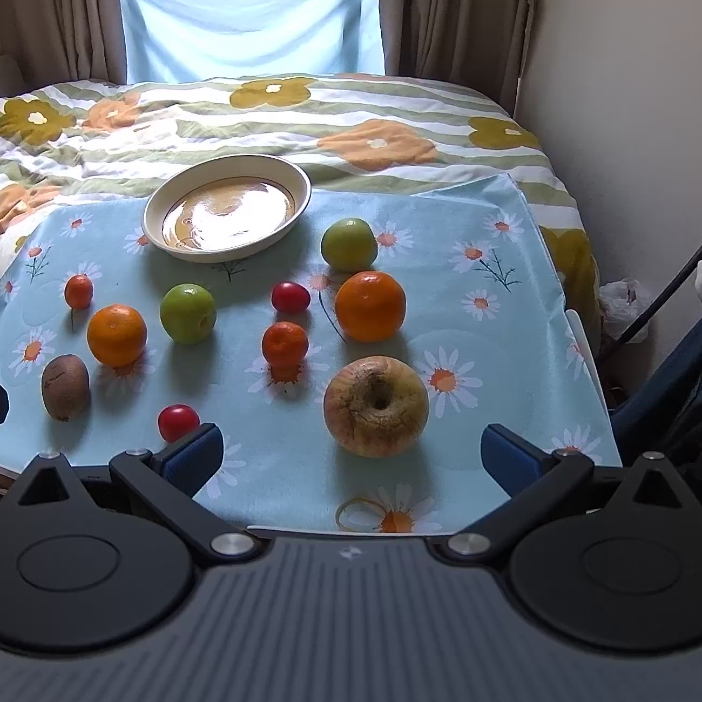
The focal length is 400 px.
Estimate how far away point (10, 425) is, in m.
0.284
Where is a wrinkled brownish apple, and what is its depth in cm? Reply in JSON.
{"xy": [376, 403], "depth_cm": 26.4}
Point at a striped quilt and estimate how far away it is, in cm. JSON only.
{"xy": [79, 142], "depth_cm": 97.1}
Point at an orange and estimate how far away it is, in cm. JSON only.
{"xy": [117, 328], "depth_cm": 30.9}
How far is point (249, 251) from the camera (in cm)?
39.6
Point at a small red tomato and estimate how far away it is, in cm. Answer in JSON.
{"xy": [177, 420], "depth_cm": 28.2}
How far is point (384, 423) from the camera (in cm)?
25.5
